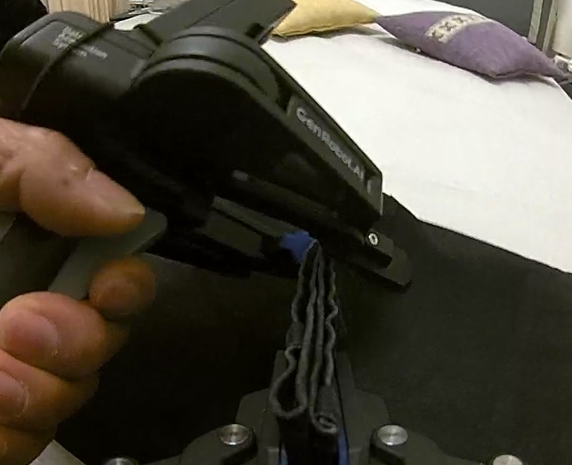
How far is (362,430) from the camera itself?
0.077 metres

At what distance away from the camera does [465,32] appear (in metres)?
0.747

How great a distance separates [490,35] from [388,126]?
0.538 metres

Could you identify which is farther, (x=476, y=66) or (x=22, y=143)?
(x=476, y=66)

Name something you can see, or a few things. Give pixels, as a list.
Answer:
- white bed (495, 154)

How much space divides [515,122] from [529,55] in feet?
1.163

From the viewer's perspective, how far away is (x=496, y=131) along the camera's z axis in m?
0.512

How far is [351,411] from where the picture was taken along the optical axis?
0.273 ft

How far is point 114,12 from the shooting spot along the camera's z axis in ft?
6.132

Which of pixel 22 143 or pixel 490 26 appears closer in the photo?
pixel 22 143

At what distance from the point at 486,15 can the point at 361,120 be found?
1.532 metres

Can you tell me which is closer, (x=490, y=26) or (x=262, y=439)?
(x=262, y=439)

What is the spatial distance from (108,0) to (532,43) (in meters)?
2.310

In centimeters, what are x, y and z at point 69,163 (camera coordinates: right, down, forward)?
(-5.3, -1.8, 8.2)

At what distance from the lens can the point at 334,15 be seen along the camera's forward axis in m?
0.880

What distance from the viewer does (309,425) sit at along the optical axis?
0.079 metres

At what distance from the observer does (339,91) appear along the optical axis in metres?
0.579

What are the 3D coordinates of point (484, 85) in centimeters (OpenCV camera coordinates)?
(42.3, -32.6, 70.3)
